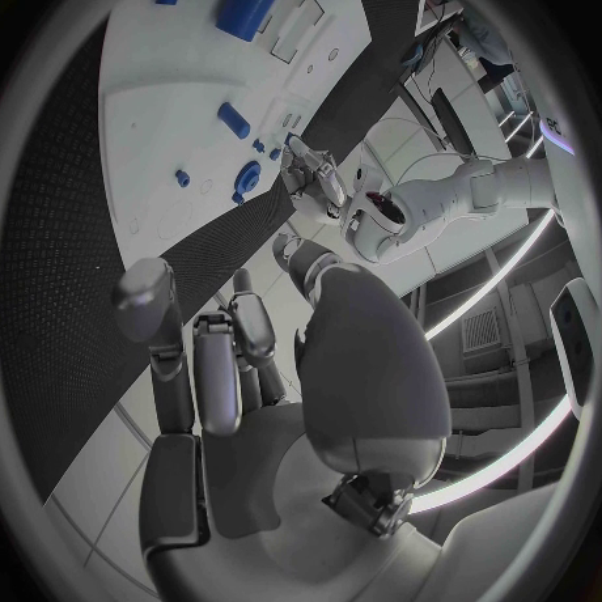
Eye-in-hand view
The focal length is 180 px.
> Am I right that the spot at pixel (170,234) is closer to the camera than the spot at pixel (166,141), or not? Reply YES or NO.
NO
> I need the actual distance from the spot at pixel (170,234) to the spot at pixel (278,194), not the on-screen one.
About 43.6 cm apart.
> How far from the spot at pixel (207,124) is the spot at pixel (257,136)?
Just about 12.0 cm.
